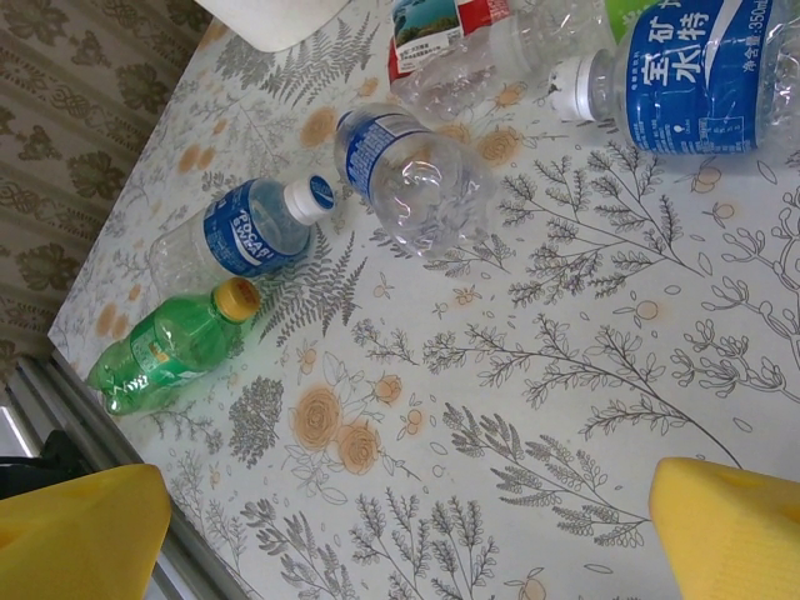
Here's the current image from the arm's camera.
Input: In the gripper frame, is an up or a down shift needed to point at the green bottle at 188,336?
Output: down
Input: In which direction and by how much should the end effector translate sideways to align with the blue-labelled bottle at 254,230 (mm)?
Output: left 100
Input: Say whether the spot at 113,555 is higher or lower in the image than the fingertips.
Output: lower
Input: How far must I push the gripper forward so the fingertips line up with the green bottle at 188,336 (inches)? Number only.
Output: 9.3
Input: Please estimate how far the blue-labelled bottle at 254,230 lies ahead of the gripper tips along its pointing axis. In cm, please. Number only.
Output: 25.1
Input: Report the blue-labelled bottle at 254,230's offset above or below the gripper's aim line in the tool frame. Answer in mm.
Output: down 26
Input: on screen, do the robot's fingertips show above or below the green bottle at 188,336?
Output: below
